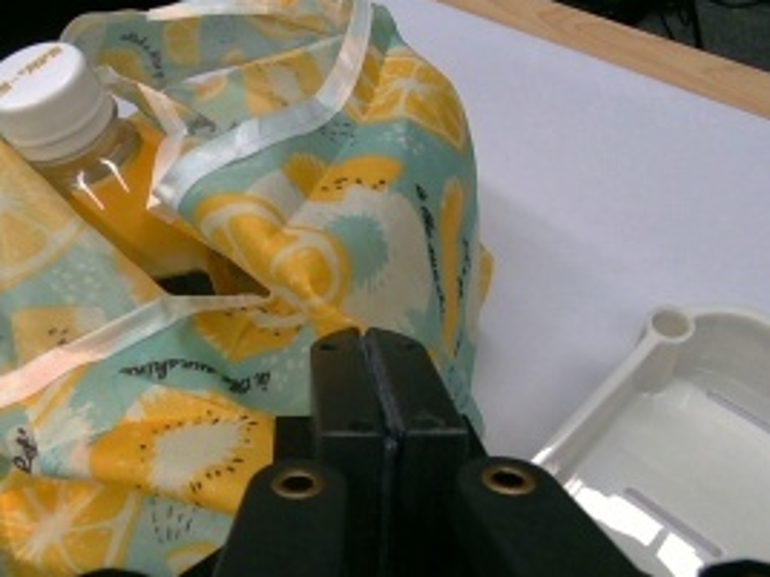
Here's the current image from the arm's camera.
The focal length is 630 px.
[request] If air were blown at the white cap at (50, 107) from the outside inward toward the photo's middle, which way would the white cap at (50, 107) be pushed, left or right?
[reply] right
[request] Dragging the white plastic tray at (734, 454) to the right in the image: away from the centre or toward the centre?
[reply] away from the centre
